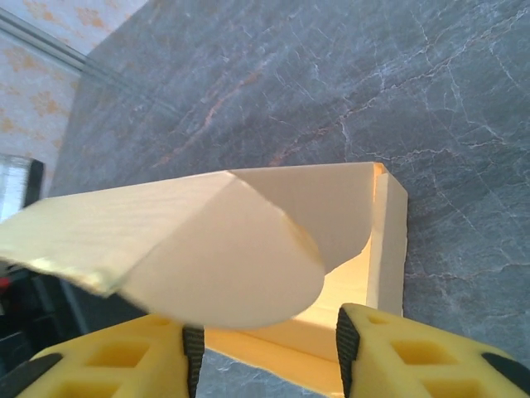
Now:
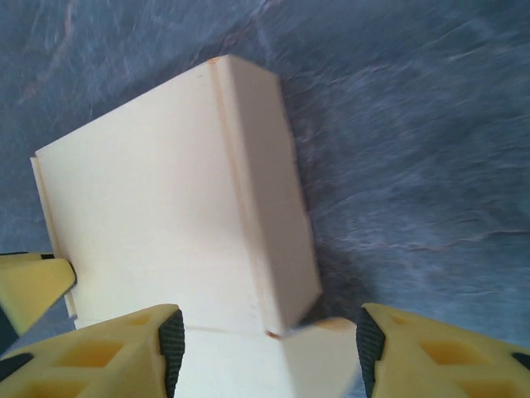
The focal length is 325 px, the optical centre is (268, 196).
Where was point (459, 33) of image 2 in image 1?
[476, 132]
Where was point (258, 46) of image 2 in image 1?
[341, 135]
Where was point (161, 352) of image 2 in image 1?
on the gripper
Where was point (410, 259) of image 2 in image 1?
[444, 287]
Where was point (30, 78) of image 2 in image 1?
[168, 151]
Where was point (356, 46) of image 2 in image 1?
[408, 137]
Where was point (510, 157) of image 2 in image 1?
[517, 210]
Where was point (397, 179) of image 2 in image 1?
[434, 224]
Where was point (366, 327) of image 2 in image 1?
on the gripper
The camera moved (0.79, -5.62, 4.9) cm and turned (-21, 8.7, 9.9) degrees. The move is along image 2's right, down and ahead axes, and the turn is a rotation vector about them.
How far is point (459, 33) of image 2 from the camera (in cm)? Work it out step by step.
In image 1: (476, 132)
Lens distortion: small
With the camera's turn undone = (476, 132) rotated by (21, -8.7, -9.9) degrees = (415, -32)
Parallax in y = -32 − 33 = -65 px
Pixels from centre = -32 − 196 = -228 px
Depth = (focal length × move down − pixels from centre × move ahead) / parallax = (325 × (-5.62) − (-228) × 4.9) / (-65) = (-1826.5 − (-1117.2)) / (-65) = -709.3 / (-65) = 10.9 cm
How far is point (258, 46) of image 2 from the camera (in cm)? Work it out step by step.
In image 1: (341, 135)
Lens distortion: small
With the camera's turn undone = (341, 135) rotated by (21, -8.7, -9.9) degrees = (273, -10)
Parallax in y = -10 − 46 = -56 px
Pixels from centre = -10 − 196 = -206 px
Depth = (focal length × move down − pixels from centre × move ahead) / parallax = (325 × (-5.62) − (-206) × 4.9) / (-56) = (-1826.5 − (-1009.4)) / (-56) = -817.1 / (-56) = 14.6 cm
